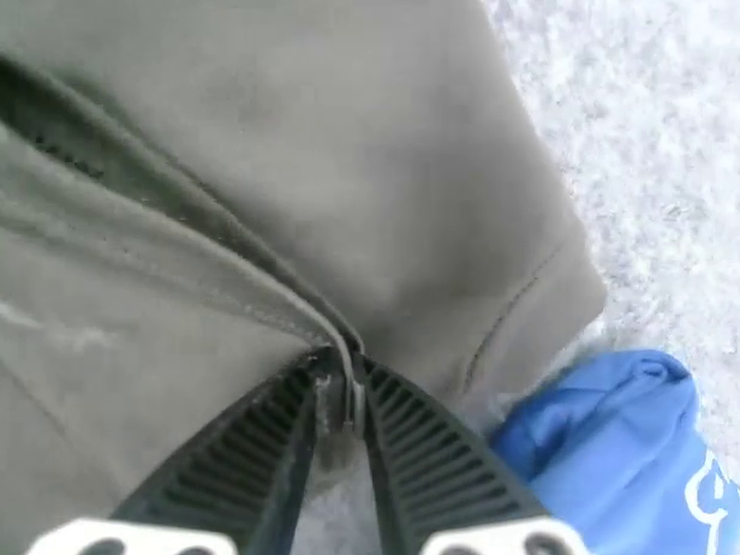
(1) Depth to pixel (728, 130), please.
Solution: 221 millimetres
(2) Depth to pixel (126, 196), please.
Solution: 129 millimetres
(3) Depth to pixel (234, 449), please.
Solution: 99 millimetres
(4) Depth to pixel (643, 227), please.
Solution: 209 millimetres
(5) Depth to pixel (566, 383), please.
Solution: 187 millimetres
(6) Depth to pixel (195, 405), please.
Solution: 138 millimetres
